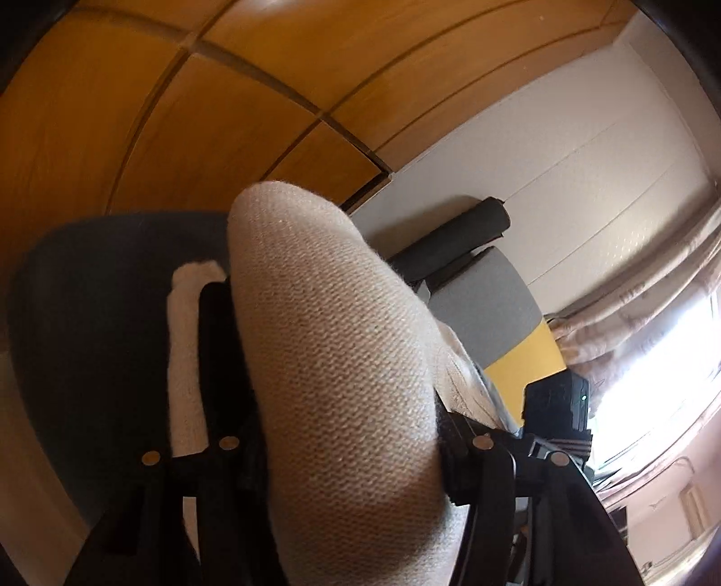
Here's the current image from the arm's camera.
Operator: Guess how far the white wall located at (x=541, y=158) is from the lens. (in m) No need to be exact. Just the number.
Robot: 0.94
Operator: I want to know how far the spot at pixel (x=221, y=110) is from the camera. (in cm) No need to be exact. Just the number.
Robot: 33
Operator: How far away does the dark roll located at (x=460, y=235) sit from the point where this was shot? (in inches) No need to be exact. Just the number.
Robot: 41
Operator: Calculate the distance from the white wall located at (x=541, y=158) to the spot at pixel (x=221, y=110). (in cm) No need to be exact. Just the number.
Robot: 133
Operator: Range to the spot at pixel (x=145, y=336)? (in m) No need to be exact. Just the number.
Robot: 0.16
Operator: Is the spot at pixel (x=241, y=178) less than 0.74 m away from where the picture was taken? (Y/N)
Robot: Y
